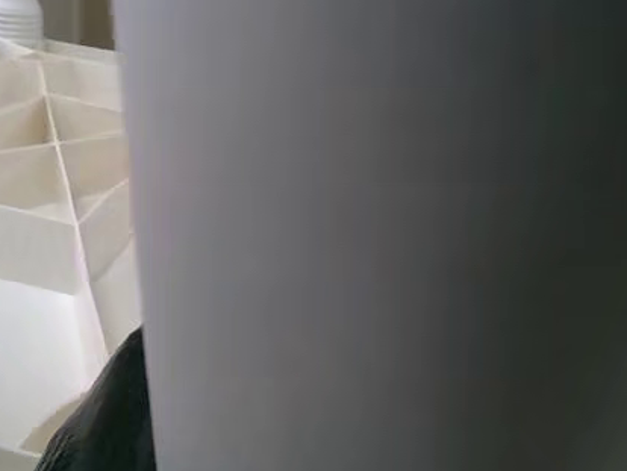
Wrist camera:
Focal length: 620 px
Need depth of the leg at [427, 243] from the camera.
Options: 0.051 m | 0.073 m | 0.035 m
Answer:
0.051 m
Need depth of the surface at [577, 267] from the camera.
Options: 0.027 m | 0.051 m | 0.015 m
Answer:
0.051 m
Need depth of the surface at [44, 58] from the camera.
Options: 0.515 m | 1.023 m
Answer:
0.515 m
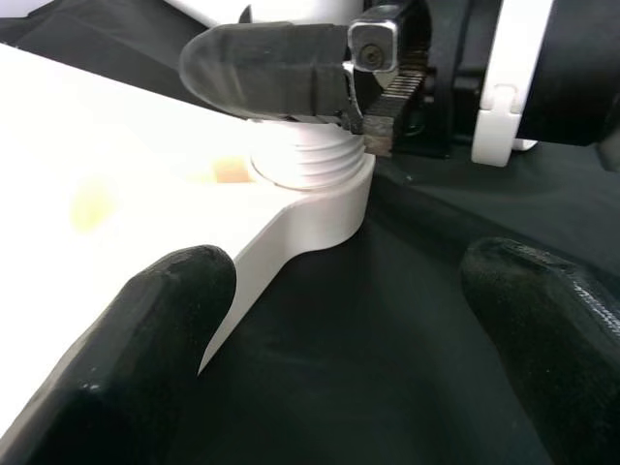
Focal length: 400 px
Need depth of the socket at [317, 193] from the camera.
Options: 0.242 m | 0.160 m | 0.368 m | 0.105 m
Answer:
0.160 m
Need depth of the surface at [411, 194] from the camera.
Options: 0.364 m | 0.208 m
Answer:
0.208 m
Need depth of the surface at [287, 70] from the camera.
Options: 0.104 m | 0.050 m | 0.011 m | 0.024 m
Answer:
0.104 m
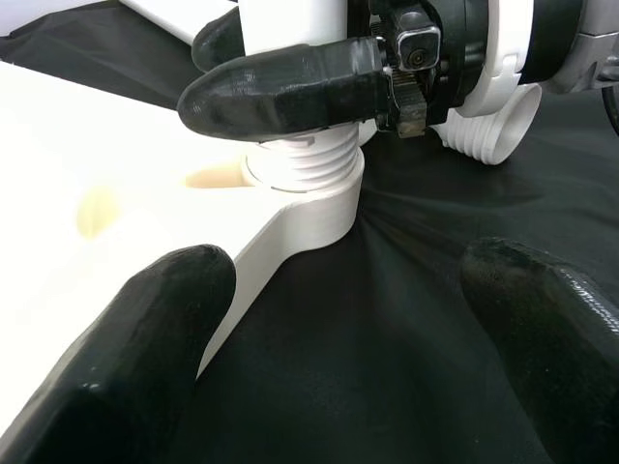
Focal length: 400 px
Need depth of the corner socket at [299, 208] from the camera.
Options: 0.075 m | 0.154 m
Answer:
0.154 m
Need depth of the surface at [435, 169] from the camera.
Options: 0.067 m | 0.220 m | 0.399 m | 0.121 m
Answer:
0.220 m
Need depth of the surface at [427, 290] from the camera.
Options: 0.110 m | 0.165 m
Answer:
0.165 m
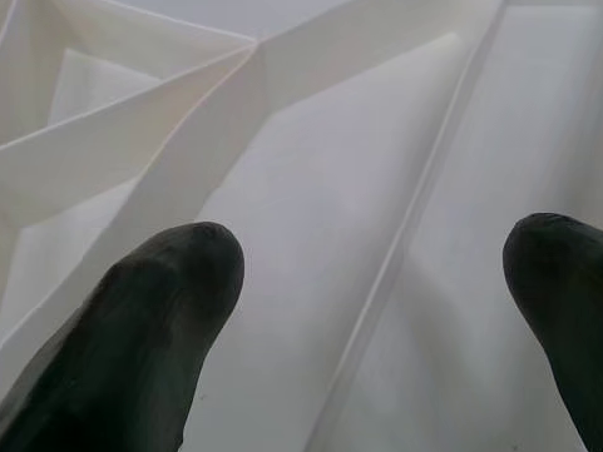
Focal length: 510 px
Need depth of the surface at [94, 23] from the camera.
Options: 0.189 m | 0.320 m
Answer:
0.189 m
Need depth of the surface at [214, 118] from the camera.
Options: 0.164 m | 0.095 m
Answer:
0.164 m
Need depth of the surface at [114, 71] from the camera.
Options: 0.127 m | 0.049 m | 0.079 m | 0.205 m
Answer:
0.205 m
